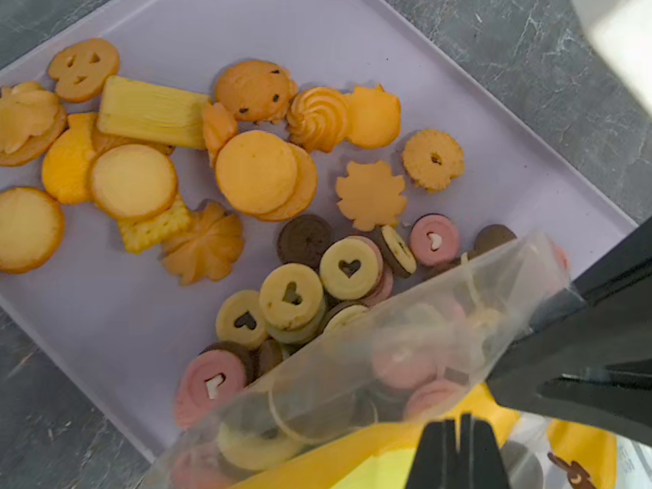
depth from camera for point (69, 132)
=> Approximately 31.8 cm
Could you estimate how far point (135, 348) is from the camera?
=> Approximately 30.8 cm
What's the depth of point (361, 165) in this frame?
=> Approximately 31.4 cm
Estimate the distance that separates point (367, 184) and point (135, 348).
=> Approximately 14.4 cm
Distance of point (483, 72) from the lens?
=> Approximately 34.9 cm
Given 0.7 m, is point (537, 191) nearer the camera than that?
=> Yes
